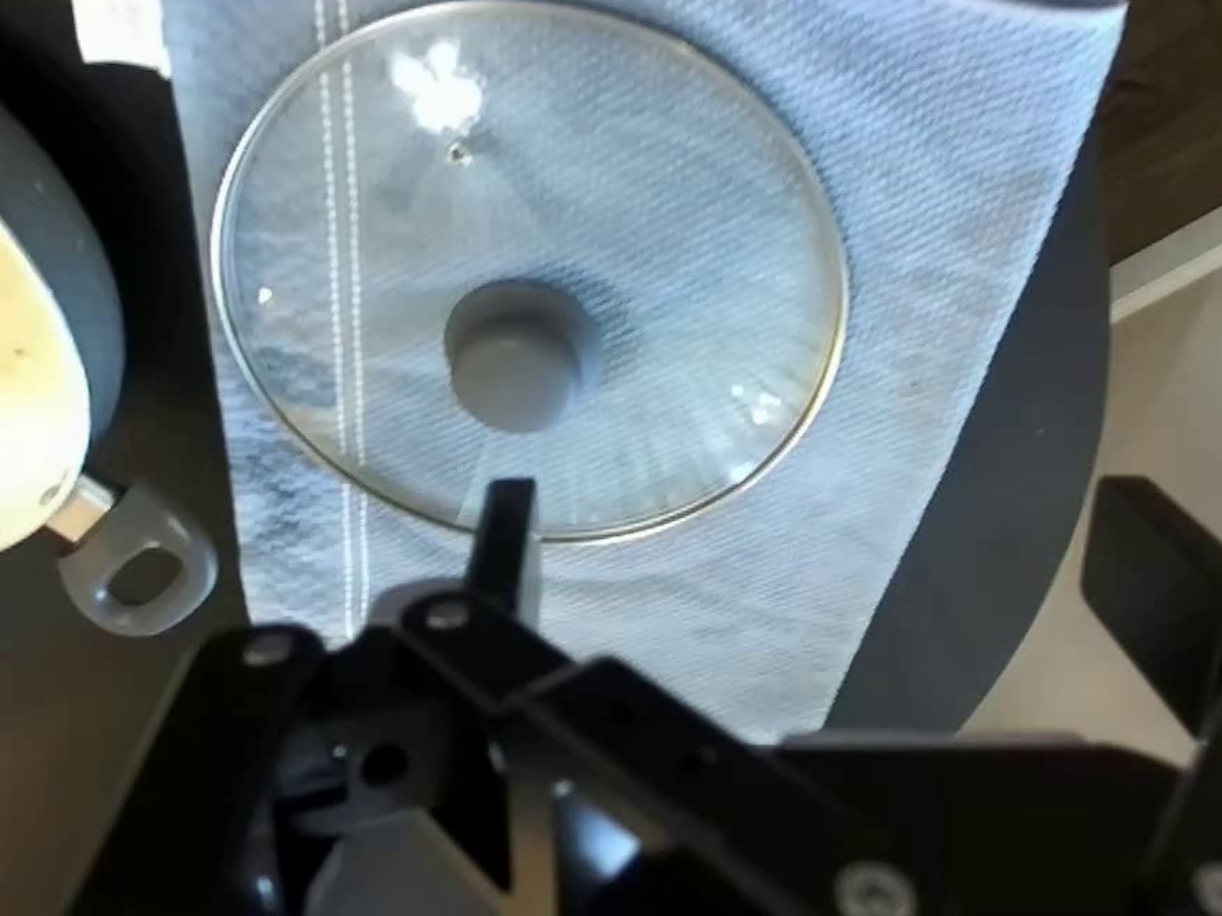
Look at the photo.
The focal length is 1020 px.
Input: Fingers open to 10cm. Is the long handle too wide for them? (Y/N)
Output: N.
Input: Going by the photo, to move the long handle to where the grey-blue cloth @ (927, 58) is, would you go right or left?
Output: Right.
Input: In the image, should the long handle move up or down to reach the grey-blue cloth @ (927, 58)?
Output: Up.
